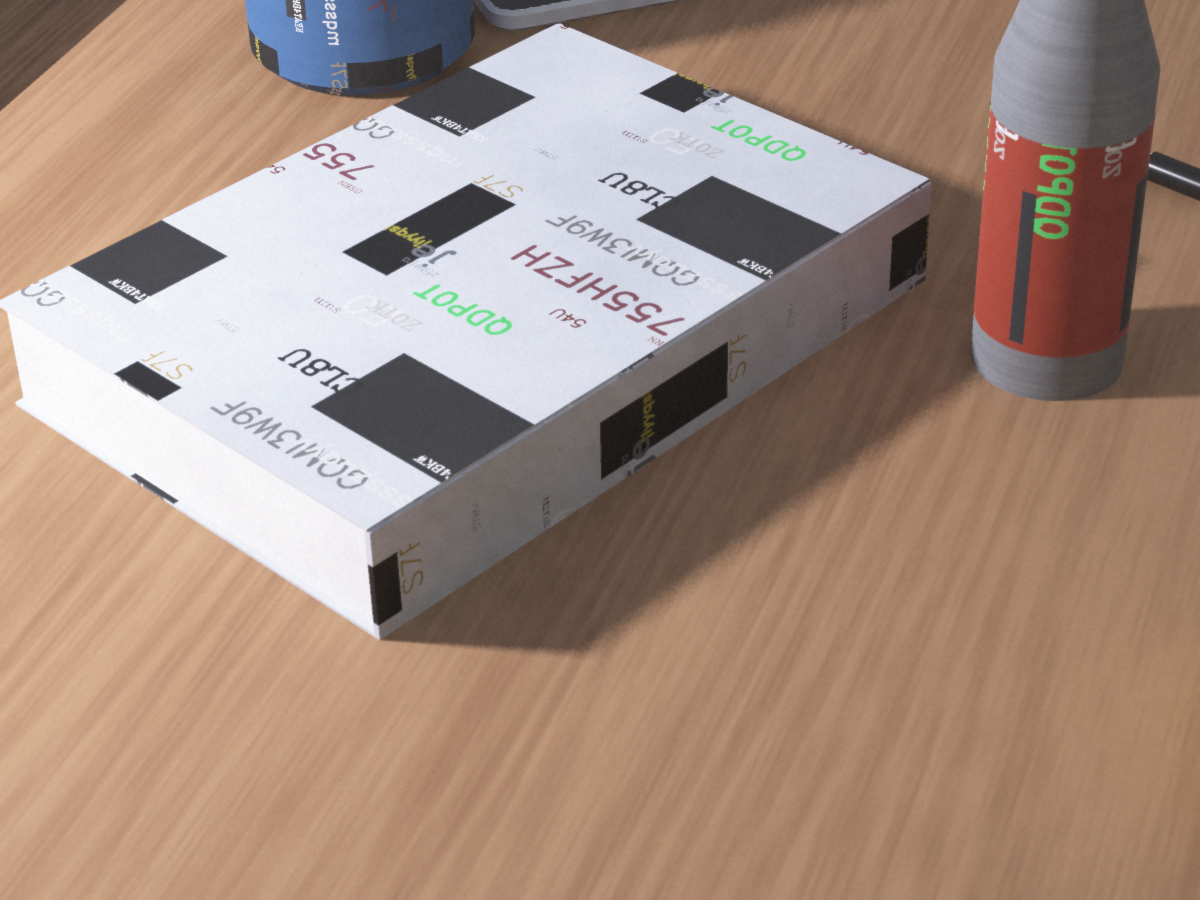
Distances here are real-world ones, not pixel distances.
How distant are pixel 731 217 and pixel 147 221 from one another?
0.196m

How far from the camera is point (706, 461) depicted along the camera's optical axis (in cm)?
69.5

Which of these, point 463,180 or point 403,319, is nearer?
point 403,319

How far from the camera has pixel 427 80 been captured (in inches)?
34.48

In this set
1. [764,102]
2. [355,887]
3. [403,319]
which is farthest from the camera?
[764,102]

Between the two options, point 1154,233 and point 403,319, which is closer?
point 403,319

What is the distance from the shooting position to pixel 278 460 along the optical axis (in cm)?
64.0

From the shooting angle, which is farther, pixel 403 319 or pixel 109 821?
pixel 403 319

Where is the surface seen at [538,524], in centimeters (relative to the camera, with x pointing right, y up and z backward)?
(-1.6, -2.0, -66.8)

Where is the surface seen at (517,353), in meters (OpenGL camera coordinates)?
(-0.022, 0.026, -0.677)

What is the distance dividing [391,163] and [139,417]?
5.04 inches

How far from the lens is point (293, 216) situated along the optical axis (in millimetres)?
736

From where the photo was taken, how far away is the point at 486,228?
0.729 m

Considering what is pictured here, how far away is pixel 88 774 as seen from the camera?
60.0cm

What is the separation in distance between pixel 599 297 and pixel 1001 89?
12.2cm

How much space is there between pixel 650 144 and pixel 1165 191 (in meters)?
0.170

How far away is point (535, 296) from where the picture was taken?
0.699m

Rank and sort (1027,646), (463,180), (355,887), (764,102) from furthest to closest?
(764,102)
(463,180)
(1027,646)
(355,887)

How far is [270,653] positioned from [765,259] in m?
0.184

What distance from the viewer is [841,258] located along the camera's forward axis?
2.382 ft

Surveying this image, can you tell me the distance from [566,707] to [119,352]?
16.4 centimetres

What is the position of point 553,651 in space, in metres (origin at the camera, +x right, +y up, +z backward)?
(-0.012, -0.050, -0.632)

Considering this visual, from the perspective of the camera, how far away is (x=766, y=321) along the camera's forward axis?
71.0 cm
